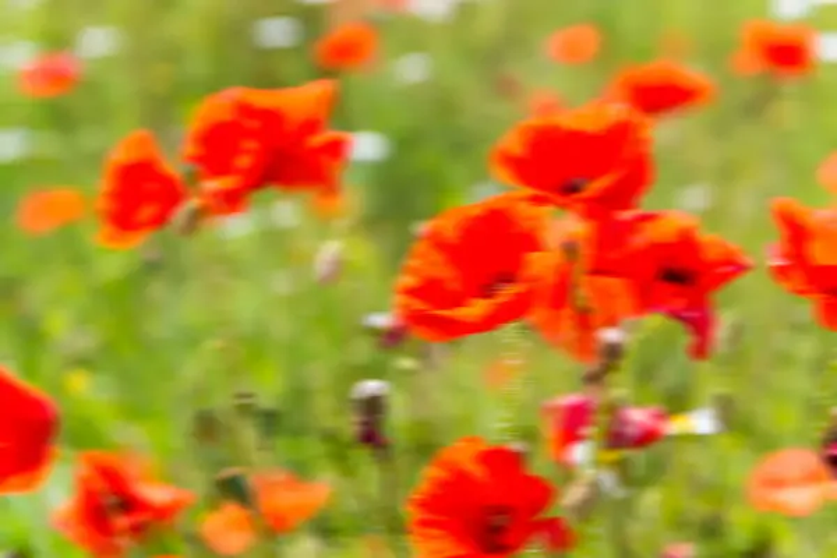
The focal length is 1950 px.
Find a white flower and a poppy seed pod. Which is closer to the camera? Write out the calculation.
White flower: at (276, 32), depth ≈ 155.5 cm
Poppy seed pod: at (370, 412), depth ≈ 75.2 cm
Compare the depths: 75.2 < 155.5
Answer: poppy seed pod
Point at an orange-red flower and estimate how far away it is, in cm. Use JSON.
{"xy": [265, 142], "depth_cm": 82.3}
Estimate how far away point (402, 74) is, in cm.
154.9
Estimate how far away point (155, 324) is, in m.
1.171
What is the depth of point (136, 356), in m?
1.139
